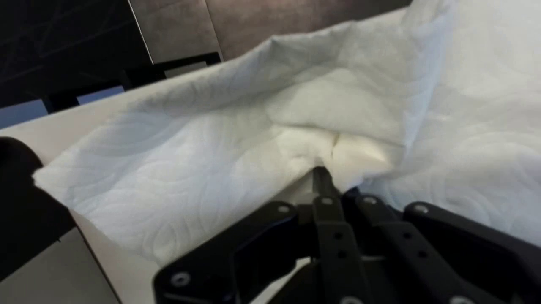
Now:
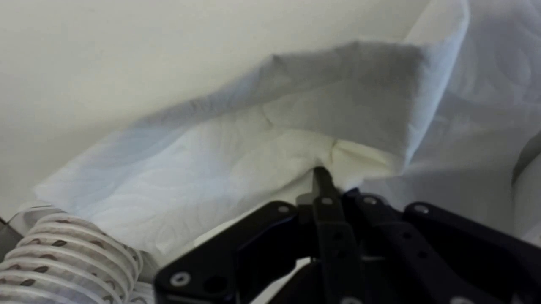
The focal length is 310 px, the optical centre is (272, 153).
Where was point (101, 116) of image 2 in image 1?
hidden
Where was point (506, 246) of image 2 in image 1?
on the gripper
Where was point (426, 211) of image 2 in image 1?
on the gripper
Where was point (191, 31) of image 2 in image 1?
hidden
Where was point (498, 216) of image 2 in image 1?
out of view
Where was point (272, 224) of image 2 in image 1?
on the gripper
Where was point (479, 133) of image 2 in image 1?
out of view
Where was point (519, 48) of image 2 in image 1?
out of view
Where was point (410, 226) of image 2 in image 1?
on the gripper
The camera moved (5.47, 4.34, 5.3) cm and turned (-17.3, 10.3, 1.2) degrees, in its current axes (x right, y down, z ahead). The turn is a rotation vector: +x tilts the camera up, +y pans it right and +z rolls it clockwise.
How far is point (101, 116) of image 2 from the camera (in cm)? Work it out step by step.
Match in image 1: hidden, so can't triangulate
Estimated depth ≈ 18.6 cm
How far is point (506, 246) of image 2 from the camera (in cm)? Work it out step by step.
Match in image 1: it moves with the camera, so can't triangulate
Estimated depth ≈ 9.9 cm
